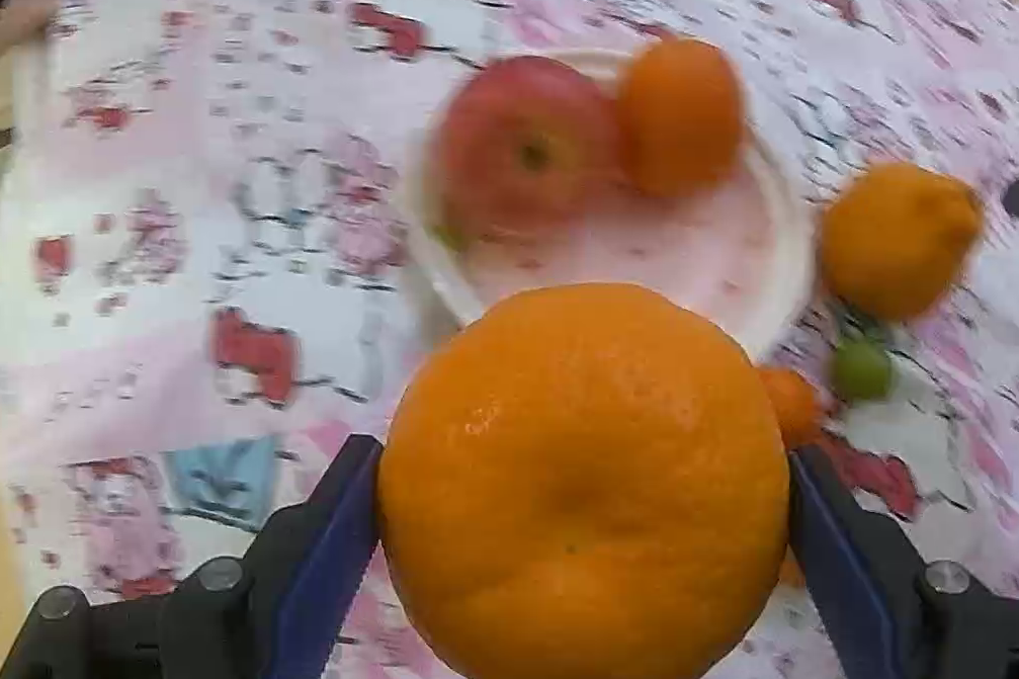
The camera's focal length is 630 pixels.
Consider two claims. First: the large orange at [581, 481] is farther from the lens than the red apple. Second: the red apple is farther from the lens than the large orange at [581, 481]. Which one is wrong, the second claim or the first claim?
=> the first claim
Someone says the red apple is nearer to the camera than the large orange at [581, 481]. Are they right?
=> no
